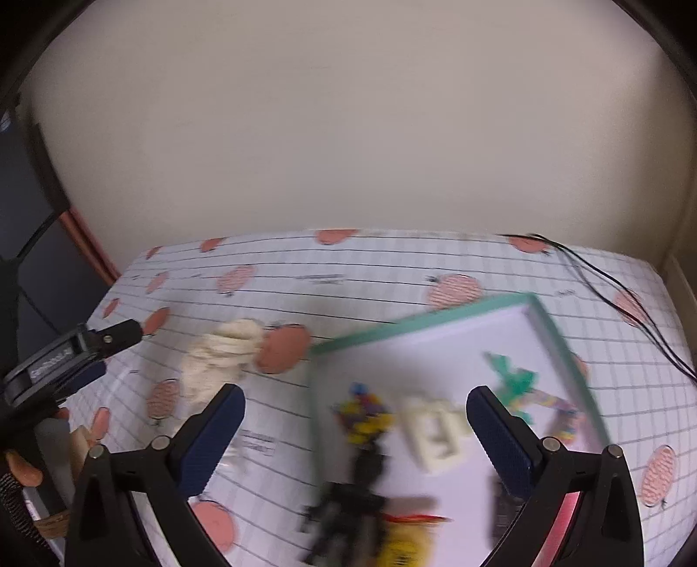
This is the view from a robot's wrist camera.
Query: point (451, 254) vs the tray near (418, 325), which is further away
Result: My answer is point (451, 254).
Query: How far does point (460, 281) lie from the point of view of this shot in centimeters? Round it.
Result: It's about 27 cm away.
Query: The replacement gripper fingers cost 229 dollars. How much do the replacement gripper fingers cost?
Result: The replacement gripper fingers cost 229 dollars.
Query: does point (455, 483) exceed 30 cm in distance from the camera
Result: No.
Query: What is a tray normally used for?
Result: Holding or carrying things.
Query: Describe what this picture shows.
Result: A gripper's two dark fingers reach over a table with a patterned cloth, where a shallow container holds several small colorful objects and a crumpled cream-colored item lies beside it.
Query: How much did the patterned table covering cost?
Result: Can't tell from the photo.
